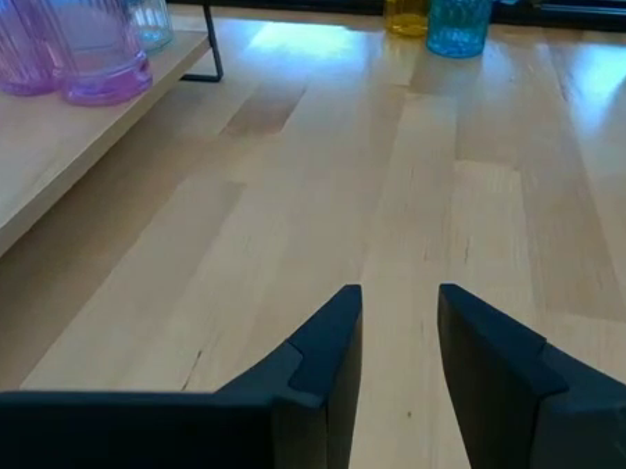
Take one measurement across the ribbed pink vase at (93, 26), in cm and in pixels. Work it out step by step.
True size ≈ 5.7 cm
Endpoints: (48, 42), (128, 15)
Apparent size = √((128 − 48)² + (42 − 15)²) = 84 px
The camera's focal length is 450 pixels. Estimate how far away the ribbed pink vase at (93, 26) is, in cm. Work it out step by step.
Distance from the camera = focal length × true size ÷ apparent size = 450 × 5.7 ÷ 84 = 30.5 cm
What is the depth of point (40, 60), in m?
0.308
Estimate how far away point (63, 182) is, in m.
0.252
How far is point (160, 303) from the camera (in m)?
0.239
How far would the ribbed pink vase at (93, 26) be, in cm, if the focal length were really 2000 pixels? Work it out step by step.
Distance from the camera = focal length × true size ÷ apparent size = 2000 × 5.7 ÷ 84 = 135.7 cm
